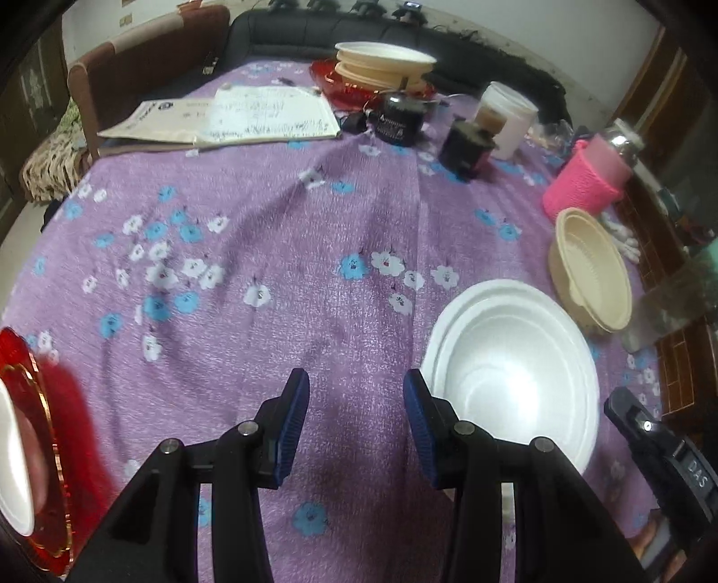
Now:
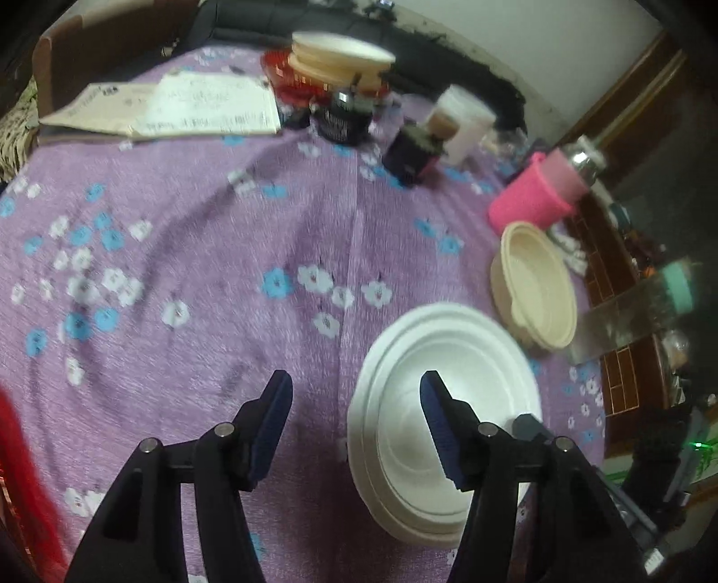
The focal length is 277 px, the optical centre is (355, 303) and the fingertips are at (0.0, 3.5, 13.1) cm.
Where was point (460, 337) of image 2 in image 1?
[518, 312]
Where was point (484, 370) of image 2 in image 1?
[543, 345]
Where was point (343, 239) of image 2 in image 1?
[411, 228]
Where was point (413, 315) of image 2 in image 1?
[473, 292]
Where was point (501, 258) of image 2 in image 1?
[557, 242]
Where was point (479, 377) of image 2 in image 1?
[538, 352]
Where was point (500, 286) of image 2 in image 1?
[558, 269]
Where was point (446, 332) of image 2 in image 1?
[504, 307]
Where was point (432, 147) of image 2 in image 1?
[483, 141]
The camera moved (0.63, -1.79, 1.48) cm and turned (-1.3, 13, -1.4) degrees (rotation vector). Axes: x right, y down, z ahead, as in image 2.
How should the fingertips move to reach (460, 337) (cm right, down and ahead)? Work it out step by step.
Match in image 1: (518, 312)
Lens distortion: large, but it mostly cancels out here
Without the rotation = (518, 312) rotated by (1.3, -13, 1.4) degrees = (442, 308)
Disparity in y = 308 - 337 = -29 px
Pixels from centre = 308 - 303 = 5 px
Depth = (focal length · move down - pixels from centre · move ahead) / disparity = (277 · (-1.79) - 5 · 1.48) / (-29) = (-495.83 - 7.4) / (-29) = -503.23 / (-29) = 17.4 cm
Right of the camera ≈ 6.9 cm
Down from the camera ≈ 2.2 cm
Offset = (right, down, depth) - fingertips = (6.9, 2.2, 17.4) - (0.0, 3.5, 13.1) = (6.9, -1.3, 4.3) cm
Between the fingers? no
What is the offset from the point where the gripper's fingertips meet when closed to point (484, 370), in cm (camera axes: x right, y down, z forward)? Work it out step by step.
Match in image 1: (543, 345)
Lens distortion: large, but it mostly cancels out here
Without the rotation = (543, 345) rotated by (1.3, -13, 1.4) degrees = (461, 338)
Disparity in y = 338 - 370 = -32 px
Pixels from centre = 338 - 303 = 35 px
Depth = (focal length · move down - pixels from centre · move ahead) / disparity = (277 · (-1.79) - 35 · 1.48) / (-32) = (-495.83 - 51.8) / (-32) = -547.63 / (-32) = 17.1 cm
Right of the camera ≈ 8.8 cm
Down from the camera ≈ 4.6 cm
Offset = (right, down, depth) - fingertips = (8.8, 4.6, 17.1) - (0.0, 3.5, 13.1) = (8.8, 1.1, 4.0) cm
Between the fingers? no
